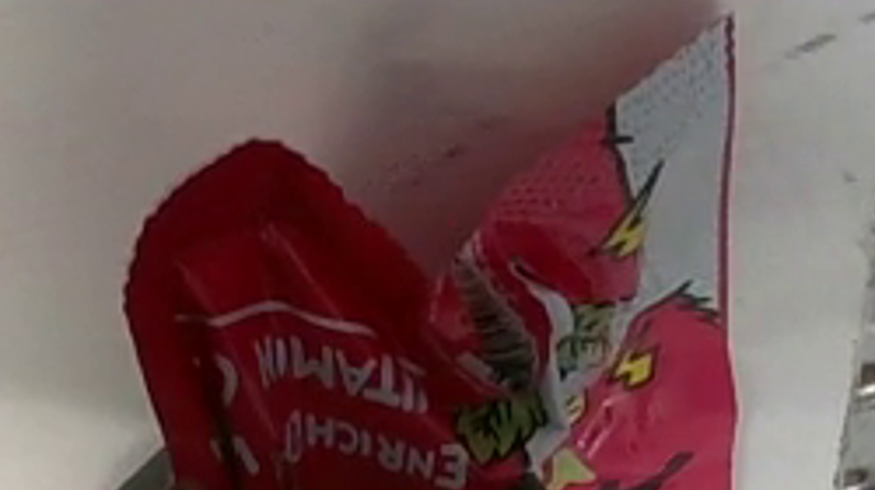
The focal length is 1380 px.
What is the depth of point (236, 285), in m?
0.11
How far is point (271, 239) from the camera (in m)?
0.11
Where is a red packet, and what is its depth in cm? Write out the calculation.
Pixel: (348, 404)
Opposite edges: (173, 458), (722, 317)
Size in pixels = √((722 − 173)² + (458 − 317)²) = 567 px
Actual size ≈ 5.3 cm
Distance = focal length × actual size ÷ size in pixels = 1380 × 5.3 ÷ 567 = 12.9 cm
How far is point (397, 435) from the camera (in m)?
0.12
